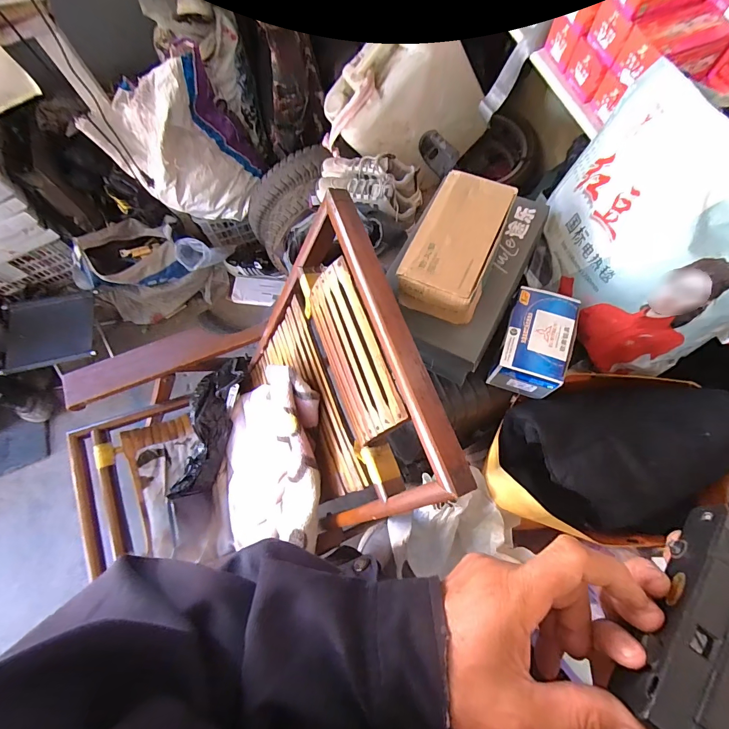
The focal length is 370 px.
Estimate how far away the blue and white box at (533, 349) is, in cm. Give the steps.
Opposite edges: (553, 293), (520, 395)
True span ~ 16.6 cm
Span in the image = sqrt((553 - 520)**2 + (395 - 293)**2) = 107 px
Distance from the camera = focal length * true span / span in the image = 370 * 16.6 / 107 = 57.4 cm
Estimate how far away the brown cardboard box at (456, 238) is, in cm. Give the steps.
Opposite edges: (477, 176), (426, 314)
True span ~ 21.3 cm
Span in the image = sqrt((477 - 426)**2 + (314 - 176)**2) = 147 px
Distance from the camera = focal length * true span / span in the image = 370 * 21.3 / 147 = 53.6 cm
